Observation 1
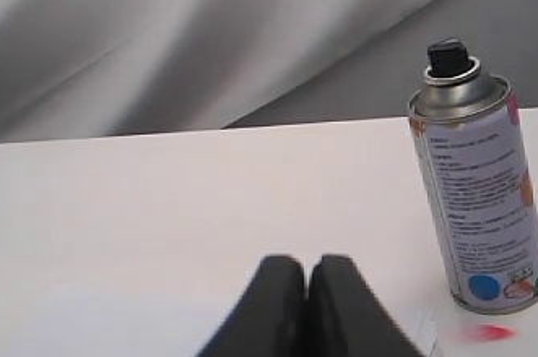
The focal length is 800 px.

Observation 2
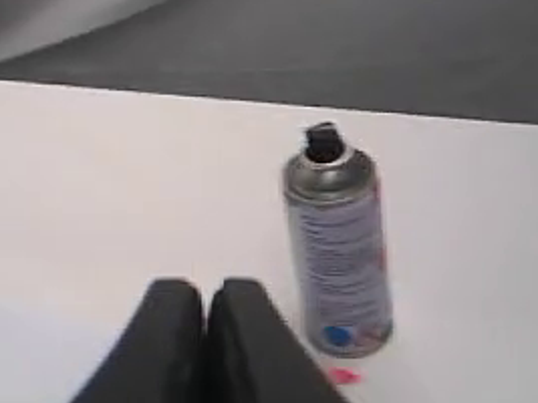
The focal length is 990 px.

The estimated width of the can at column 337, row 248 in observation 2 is 0.056m.
